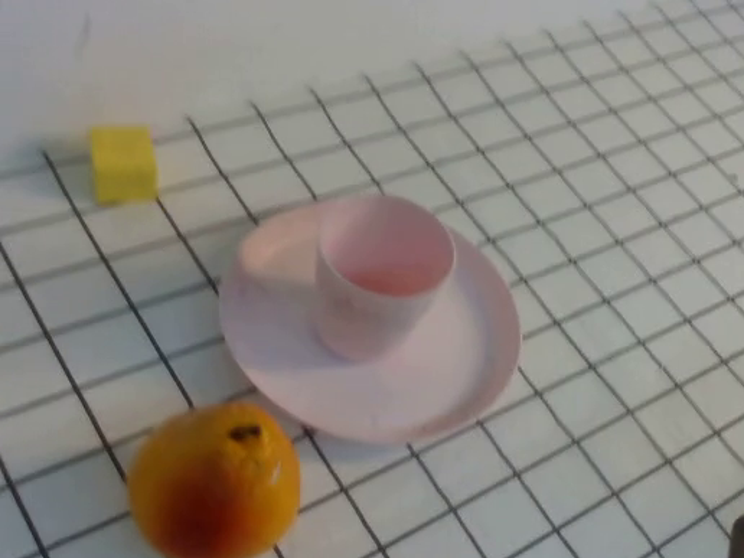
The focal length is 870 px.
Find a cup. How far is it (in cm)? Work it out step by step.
Position in the image: (381, 274)
Edges: (382, 353), (388, 196)
Size in pixels = √((388 − 382)² + (353 − 196)²) = 157 px
Actual size ≈ 9.3 cm
Distance from the camera = focal length × actual size ÷ size in pixels = 870 × 9.3 ÷ 157 = 51.5 cm
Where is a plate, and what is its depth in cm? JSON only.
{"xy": [440, 378], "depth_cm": 54.0}
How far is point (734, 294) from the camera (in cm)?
65.9
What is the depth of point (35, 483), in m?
0.444
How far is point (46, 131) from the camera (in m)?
0.543
